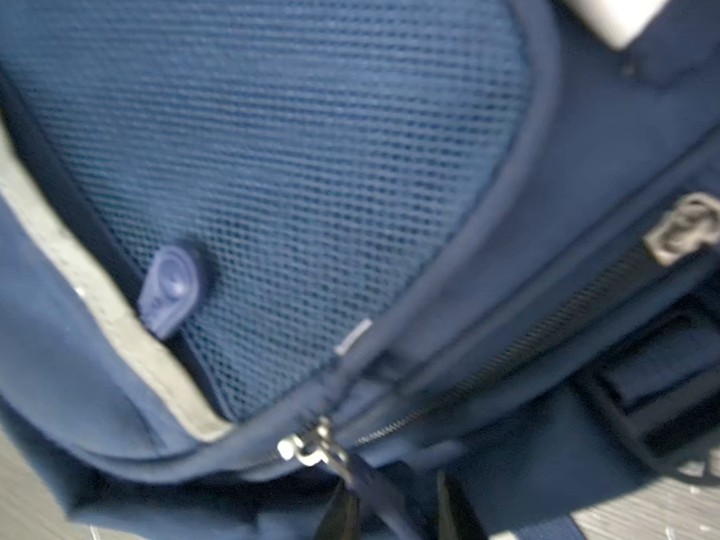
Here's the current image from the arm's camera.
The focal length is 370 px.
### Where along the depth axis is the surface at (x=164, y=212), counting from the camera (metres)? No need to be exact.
The camera is 0.09 m from the surface at (x=164, y=212).

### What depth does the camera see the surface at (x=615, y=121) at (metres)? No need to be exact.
0.06 m.

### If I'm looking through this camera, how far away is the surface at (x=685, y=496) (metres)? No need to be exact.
It's 0.12 m away.

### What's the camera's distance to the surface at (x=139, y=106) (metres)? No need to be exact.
Its depth is about 0.09 m.

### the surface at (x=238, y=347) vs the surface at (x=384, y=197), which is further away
the surface at (x=238, y=347)

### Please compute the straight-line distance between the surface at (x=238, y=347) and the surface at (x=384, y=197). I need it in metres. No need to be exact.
Around 0.05 m.

